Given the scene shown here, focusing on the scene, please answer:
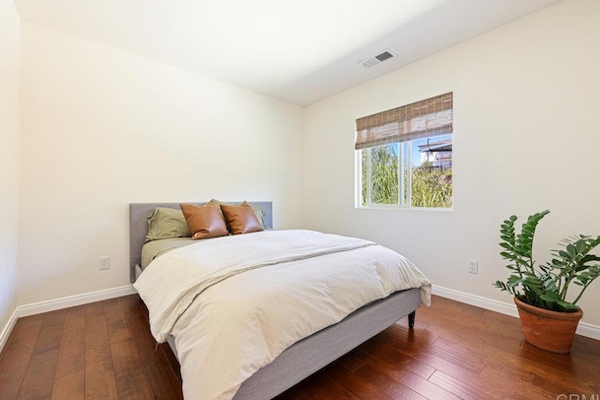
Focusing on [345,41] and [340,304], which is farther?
[345,41]

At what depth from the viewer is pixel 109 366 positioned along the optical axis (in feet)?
5.07

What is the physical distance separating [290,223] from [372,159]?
1.62 meters

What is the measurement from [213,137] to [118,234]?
1522 mm

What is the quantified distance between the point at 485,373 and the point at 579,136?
1860mm

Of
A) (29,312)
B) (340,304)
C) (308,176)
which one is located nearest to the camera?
(340,304)

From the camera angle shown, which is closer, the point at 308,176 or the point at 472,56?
the point at 472,56

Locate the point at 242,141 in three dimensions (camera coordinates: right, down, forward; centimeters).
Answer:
(-79, -82, 356)

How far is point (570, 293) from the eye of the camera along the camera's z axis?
195 cm

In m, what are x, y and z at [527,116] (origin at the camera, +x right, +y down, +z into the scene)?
(1.92, -0.70, 2.13)

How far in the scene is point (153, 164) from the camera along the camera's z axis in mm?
2821

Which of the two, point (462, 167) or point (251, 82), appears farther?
point (251, 82)

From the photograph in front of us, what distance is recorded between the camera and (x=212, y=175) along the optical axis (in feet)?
10.7

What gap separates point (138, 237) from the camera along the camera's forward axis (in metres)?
2.65

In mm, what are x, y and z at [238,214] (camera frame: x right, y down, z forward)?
(-674, 157, 2834)

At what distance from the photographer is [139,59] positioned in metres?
2.74

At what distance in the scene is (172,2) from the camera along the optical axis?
6.55 feet

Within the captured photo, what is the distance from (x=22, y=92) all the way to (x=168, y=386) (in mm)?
2666

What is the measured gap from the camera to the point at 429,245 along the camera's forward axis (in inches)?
108

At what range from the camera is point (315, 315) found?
4.17 feet

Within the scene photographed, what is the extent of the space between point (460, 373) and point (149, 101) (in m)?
3.57

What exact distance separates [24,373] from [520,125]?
388 centimetres

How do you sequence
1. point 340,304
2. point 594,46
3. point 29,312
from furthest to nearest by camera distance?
point 29,312 > point 594,46 > point 340,304
